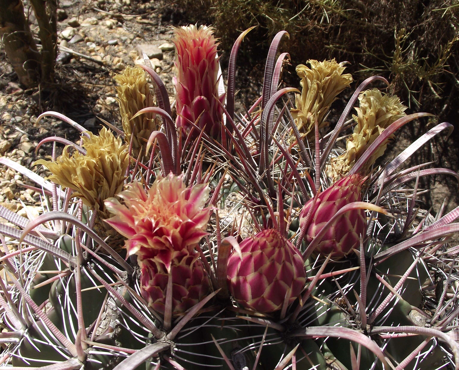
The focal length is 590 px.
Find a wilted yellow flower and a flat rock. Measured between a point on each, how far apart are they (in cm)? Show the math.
Wilted yellow flower: pixel (92, 169), depth ≈ 25.6 cm
Flat rock: pixel (150, 51), depth ≈ 66.2 cm
Offset in the image plane ≈ 14.7 cm
Depth offset = 66.2 - 25.6 = 40.6 cm
Straight-line distance = sqrt(offset in the image plane^2 + depth offset^2) = sqrt(14.7^2 + 40.6^2) = 43.2 cm
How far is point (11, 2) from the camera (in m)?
0.494
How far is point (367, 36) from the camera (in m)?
0.599
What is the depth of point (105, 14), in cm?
70.0
